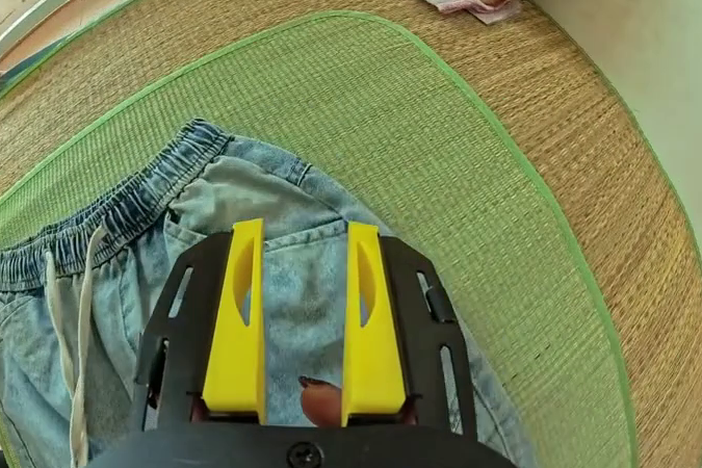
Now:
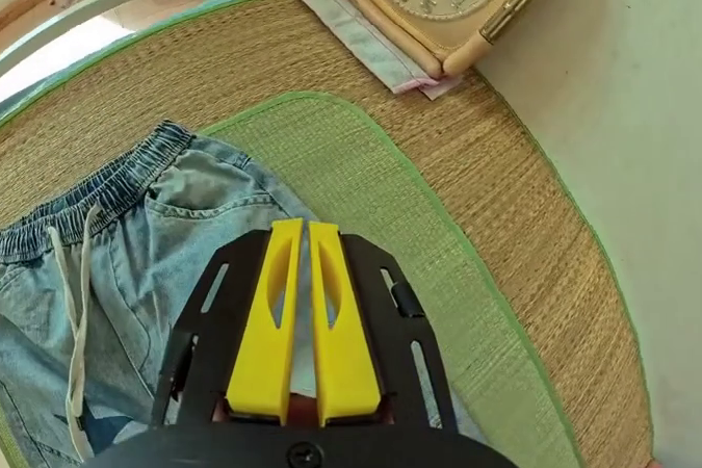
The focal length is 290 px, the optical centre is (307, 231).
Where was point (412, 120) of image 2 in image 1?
[465, 41]
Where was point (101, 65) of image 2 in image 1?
[128, 9]
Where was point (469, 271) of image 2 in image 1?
[544, 221]
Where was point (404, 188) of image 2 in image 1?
[457, 109]
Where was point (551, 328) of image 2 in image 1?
[637, 315]
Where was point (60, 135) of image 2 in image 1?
[81, 73]
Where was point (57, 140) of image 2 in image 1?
[78, 78]
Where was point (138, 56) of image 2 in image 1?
out of view
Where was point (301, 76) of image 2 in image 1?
out of view
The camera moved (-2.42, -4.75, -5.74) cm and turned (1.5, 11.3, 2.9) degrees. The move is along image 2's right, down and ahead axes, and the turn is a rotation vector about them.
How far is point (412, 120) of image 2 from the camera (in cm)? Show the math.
In image 1: (465, 41)
Lens distortion: too large to triangulate
Estimated depth ≈ 28.5 cm
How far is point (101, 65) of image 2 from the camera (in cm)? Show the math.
In image 1: (128, 9)
Lens distortion: too large to triangulate
Estimated depth ≈ 26.6 cm
